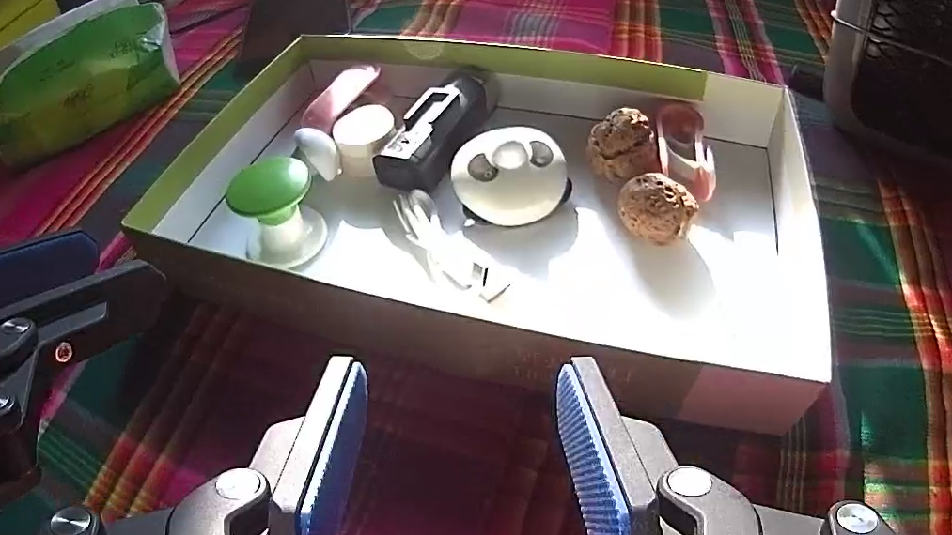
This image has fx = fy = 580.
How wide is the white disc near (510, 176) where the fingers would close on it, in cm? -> Around 4.5 cm across.
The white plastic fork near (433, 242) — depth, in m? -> Close to 0.219 m.
